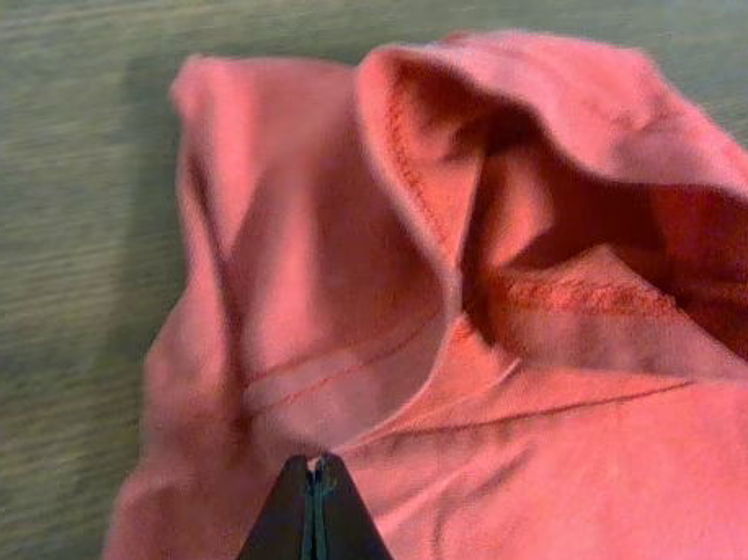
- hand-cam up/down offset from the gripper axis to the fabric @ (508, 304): Up by 0.019 m
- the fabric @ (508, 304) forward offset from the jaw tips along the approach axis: 0.034 m
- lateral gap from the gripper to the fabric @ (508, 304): Right by 0.042 m
